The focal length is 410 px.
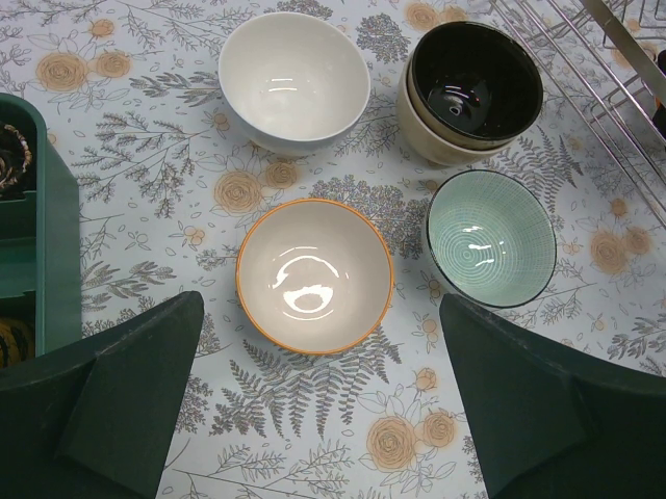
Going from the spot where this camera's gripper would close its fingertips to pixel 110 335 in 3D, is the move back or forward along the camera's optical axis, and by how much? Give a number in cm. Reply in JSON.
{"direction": "back", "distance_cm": 5.0}

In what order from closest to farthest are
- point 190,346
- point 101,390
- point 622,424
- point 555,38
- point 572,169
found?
point 622,424
point 101,390
point 190,346
point 572,169
point 555,38

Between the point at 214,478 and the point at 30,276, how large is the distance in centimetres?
19.9

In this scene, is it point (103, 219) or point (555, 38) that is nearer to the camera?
point (103, 219)

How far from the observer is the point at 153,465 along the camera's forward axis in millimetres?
110

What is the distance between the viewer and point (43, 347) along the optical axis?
8.32 inches

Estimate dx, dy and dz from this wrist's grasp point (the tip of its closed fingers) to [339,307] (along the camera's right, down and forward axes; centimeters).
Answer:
(1.4, 2.6, 18.5)

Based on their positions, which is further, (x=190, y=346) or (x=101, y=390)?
(x=190, y=346)

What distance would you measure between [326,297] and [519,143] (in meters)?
0.26

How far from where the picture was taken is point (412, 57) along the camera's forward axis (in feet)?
1.05

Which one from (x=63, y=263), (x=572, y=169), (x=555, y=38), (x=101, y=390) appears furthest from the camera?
(x=555, y=38)

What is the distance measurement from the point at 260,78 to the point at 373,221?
0.15m

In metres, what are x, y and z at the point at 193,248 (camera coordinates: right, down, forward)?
(-0.105, -0.003, 0.325)

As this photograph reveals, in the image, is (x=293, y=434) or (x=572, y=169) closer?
(x=293, y=434)

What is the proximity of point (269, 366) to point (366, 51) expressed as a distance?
1.048ft

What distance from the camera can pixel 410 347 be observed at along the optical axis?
1.110ft

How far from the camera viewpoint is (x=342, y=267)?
0.34 meters

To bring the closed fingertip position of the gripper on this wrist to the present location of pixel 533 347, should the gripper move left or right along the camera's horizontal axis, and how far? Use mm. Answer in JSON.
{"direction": "right", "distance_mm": 49}

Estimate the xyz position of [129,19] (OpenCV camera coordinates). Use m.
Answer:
(-0.179, -0.214, 0.369)

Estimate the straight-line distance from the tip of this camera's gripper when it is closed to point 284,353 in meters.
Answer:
0.18

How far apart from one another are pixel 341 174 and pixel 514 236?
0.16 metres

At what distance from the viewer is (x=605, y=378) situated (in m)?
0.07

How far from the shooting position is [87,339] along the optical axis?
3.84 inches

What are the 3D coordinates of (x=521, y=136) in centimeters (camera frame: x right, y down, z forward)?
(20.5, -12.2, 42.2)

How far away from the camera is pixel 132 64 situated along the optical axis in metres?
0.36

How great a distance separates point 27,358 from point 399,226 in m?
0.29

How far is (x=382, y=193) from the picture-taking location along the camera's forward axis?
0.37 meters
